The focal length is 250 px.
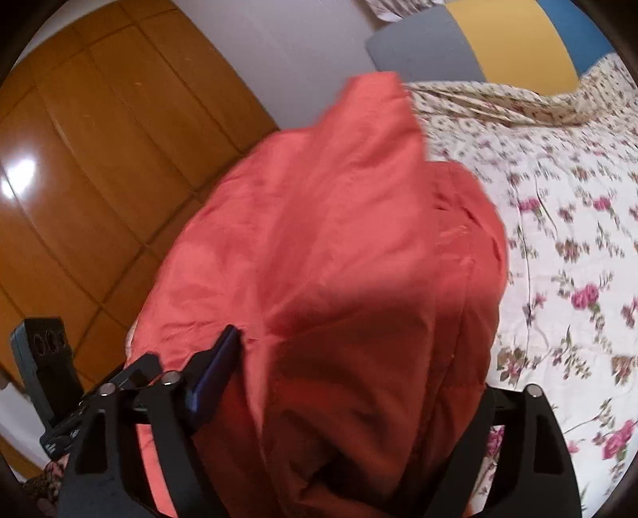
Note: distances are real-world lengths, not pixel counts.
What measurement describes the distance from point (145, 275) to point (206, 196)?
0.55 meters

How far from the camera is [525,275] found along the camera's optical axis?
0.444ft

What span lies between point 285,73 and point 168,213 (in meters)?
1.08

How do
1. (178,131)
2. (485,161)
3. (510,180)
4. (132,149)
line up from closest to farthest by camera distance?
(510,180) → (485,161) → (132,149) → (178,131)

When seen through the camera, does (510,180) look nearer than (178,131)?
Yes

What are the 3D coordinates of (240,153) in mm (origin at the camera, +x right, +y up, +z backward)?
(-482, 715, -1371)

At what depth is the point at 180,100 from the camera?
1033 millimetres

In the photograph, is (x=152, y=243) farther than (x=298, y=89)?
No

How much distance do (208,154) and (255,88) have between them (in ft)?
2.05

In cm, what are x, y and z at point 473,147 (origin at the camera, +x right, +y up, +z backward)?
(31.3, 24.1, -37.4)

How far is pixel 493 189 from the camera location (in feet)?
0.67

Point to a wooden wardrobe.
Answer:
(100, 159)

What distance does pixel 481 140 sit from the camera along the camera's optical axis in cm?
37.1

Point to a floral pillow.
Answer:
(518, 100)

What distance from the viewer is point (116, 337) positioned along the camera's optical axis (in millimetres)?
914

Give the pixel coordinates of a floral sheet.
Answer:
(558, 238)

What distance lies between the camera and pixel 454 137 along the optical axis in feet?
1.46

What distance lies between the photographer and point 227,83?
1224 millimetres

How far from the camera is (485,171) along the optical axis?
228 millimetres

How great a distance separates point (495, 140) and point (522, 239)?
343mm
